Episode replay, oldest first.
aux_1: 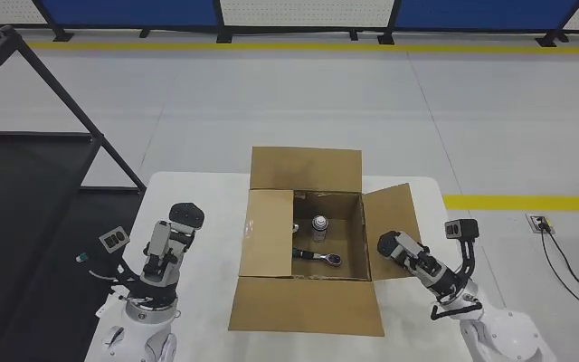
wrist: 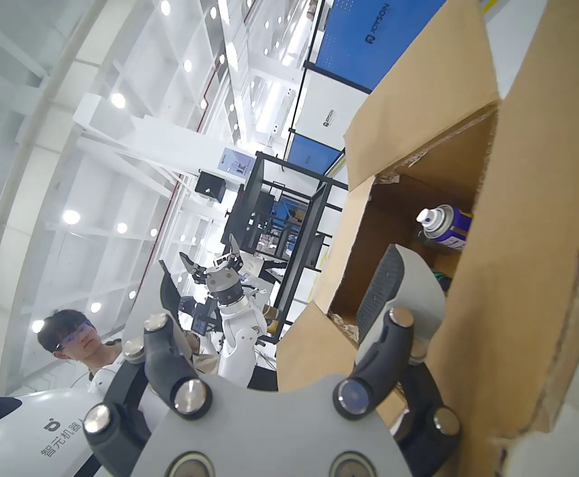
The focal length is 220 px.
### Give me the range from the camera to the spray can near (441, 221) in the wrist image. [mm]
I'd estimate 244 mm.

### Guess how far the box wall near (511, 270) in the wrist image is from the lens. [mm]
It's roughly 112 mm from the lens.

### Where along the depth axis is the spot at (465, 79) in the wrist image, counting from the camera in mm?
I'd say 169 mm.

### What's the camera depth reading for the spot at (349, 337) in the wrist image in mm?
261 mm.

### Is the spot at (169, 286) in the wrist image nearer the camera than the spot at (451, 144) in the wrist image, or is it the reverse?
Should be the spot at (169, 286) in the wrist image.

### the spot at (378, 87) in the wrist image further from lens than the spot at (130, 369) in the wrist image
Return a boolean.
True

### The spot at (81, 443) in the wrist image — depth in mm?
It's about 291 mm away.

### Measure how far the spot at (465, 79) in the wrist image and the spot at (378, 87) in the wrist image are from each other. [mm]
Close to 159 mm.

